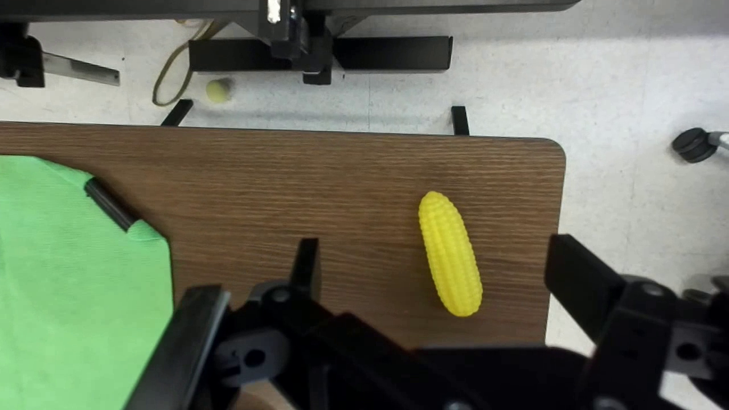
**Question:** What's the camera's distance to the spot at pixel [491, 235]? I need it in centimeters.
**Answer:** 31.7 cm.

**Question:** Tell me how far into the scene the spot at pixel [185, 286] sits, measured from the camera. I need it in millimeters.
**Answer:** 346 mm.

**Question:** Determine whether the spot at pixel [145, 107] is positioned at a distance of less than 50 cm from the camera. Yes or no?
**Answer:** No.

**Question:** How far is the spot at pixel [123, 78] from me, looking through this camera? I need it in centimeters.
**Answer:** 107.5 cm.

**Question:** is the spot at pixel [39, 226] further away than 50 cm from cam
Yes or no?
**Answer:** No.

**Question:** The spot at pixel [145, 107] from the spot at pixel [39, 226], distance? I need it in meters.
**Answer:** 0.847 m.

